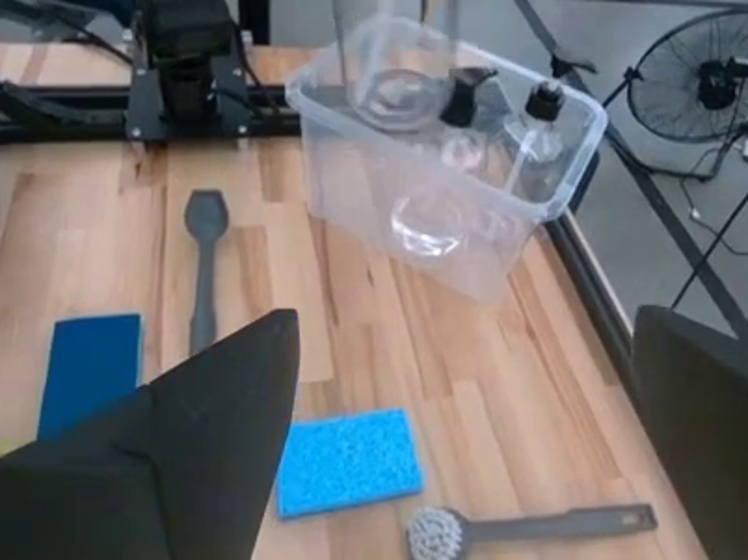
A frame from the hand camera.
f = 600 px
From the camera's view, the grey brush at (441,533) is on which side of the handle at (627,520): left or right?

Left.

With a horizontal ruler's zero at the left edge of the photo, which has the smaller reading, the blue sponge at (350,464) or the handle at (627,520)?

The blue sponge.

